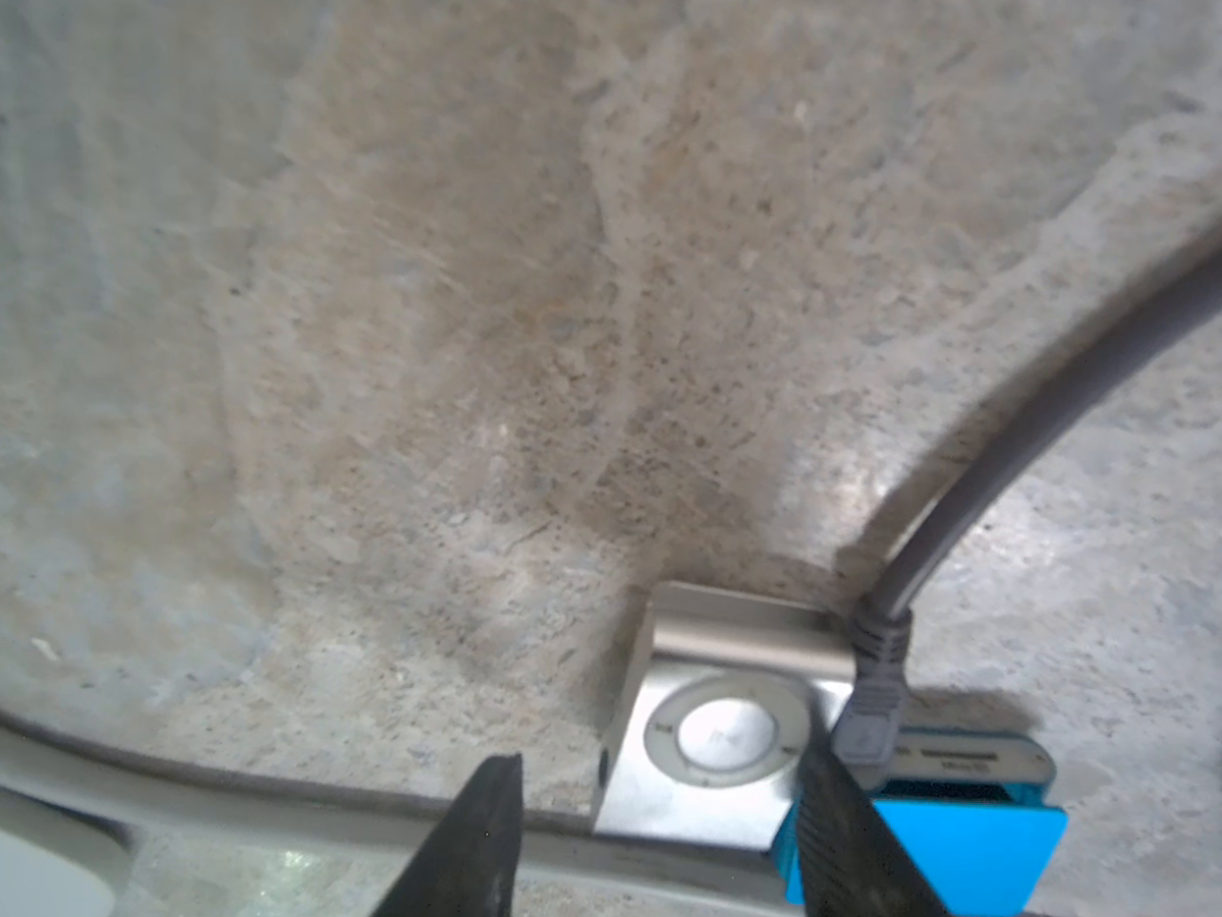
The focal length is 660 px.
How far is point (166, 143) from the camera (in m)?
0.07
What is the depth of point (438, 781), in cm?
11.6
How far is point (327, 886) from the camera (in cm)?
13.3
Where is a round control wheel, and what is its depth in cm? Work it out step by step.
Pixel: (731, 727)
Opposite edges: (647, 750), (807, 712)
Size in the image = √((807 - 647)² + (750 - 712)²) = 164 px
True size ≈ 2.4 cm
Distance from the camera = focal length × true size / size in the image = 660 × 2.4 / 164 = 9.7 cm
